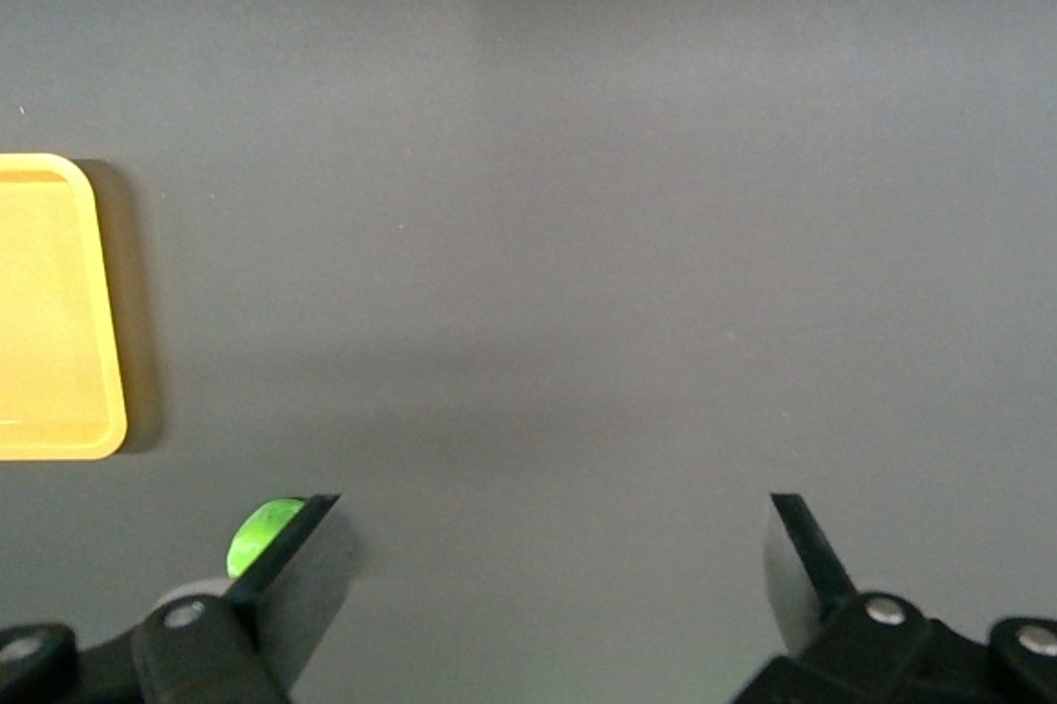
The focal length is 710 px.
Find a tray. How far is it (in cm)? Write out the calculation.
Pixel: (83, 421)
Edge pixels: (64, 158), (64, 459)
Size in pixels = 459 - 158 = 301 px
Actual size ~ 26.9 cm
Distance from the camera = focal length * actual size / size in pixels = 710 * 26.9 / 301 = 63.5 cm
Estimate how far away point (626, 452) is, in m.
0.625
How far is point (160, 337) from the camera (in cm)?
62.3
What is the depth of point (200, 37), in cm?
57.6
